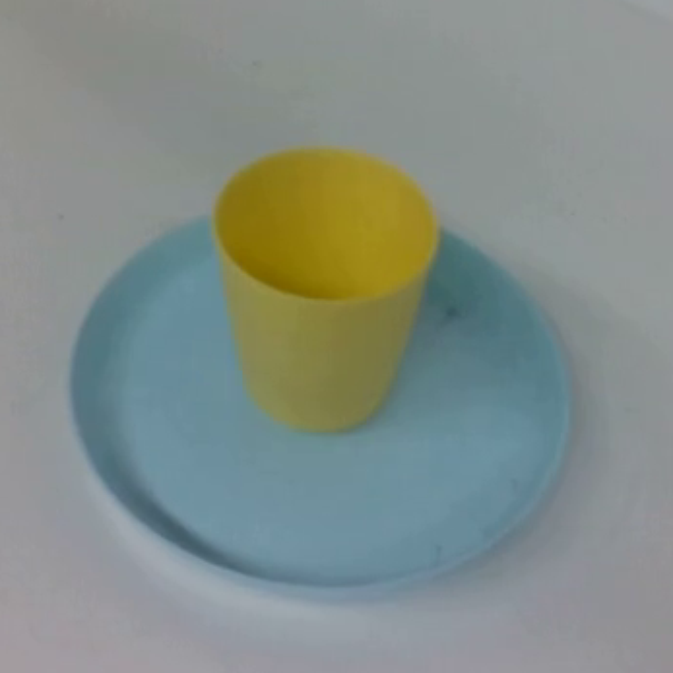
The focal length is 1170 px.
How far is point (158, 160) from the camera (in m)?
0.533
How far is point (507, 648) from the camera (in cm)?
37.8
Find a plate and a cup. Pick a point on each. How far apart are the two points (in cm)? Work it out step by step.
Plate: pixel (384, 505), depth ≈ 40.7 cm
Cup: pixel (324, 229), depth ≈ 41.8 cm
Offset in the image plane ≈ 9.9 cm
Depth offset = 41.8 - 40.7 = 1.1 cm
Distance = √(offset in the image plane² + depth offset²) = √(9.9² + 1.1²) = 10.0 cm
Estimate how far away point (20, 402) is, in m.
0.436
